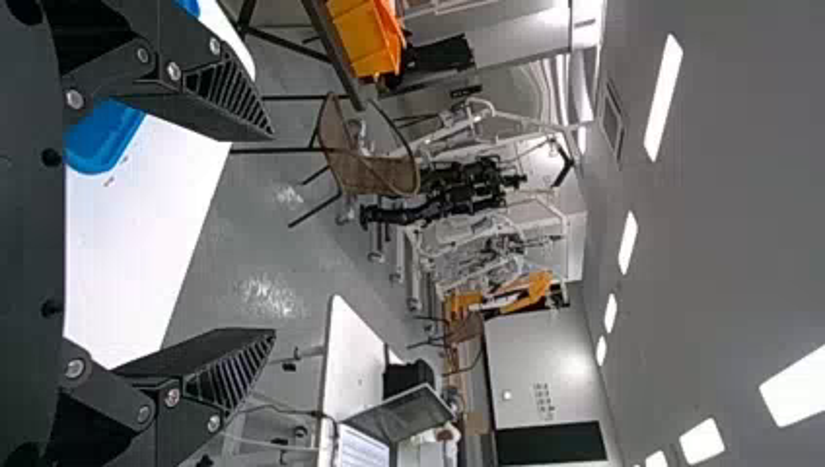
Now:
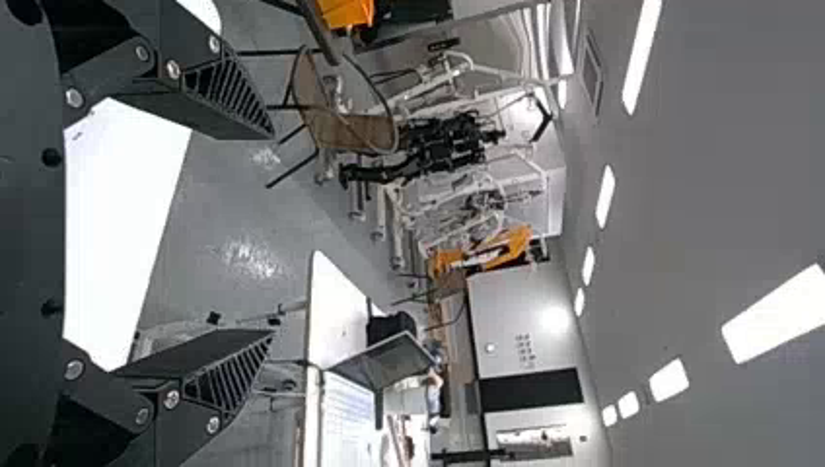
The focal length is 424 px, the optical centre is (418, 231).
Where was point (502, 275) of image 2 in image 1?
[521, 320]
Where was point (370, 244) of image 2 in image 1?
[388, 285]
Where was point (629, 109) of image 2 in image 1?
[651, 156]
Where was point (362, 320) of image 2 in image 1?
[379, 368]
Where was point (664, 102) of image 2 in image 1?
[687, 149]
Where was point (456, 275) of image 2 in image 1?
[473, 318]
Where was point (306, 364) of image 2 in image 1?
[320, 416]
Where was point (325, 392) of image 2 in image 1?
[339, 446]
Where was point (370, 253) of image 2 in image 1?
[388, 295]
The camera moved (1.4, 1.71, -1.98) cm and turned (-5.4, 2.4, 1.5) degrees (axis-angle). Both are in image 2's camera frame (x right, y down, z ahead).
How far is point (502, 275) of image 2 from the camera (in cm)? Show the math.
Same point in image 1: (521, 320)
Lens distortion: small
With the camera's turn undone = (521, 320) rotated by (5.4, -2.4, -1.5) degrees = (503, 276)
Parallax in x = 503 − 502 = 1 px, too small to triangulate
Estimated depth ≈ 864.2 cm
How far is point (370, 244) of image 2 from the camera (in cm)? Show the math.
Same point in image 1: (388, 285)
Lens distortion: small
With the camera's turn undone = (388, 285) rotated by (5.4, -2.4, -1.5) degrees = (371, 246)
Parallax in y = 246 − 244 = 2 px, too small to triangulate
Estimated depth ≈ 404.2 cm
